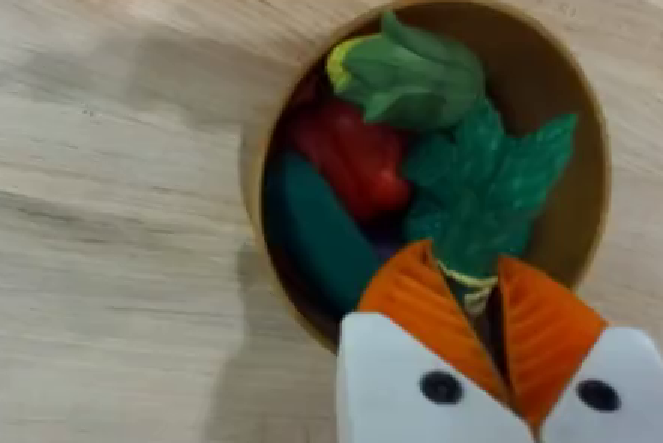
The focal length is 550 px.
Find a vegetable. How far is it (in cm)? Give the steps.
Location: (354, 149)
Edges: (318, 106), (402, 208)
Size in the image = √((402 - 318)² + (208 - 106)²) = 132 px
Actual size ≈ 4.9 cm
Depth = focal length · actual size / size in the image = 550 · 4.9 / 132 = 20.4 cm
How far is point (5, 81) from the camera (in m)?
0.240
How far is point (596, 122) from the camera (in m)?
0.201
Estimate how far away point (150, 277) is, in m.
0.268
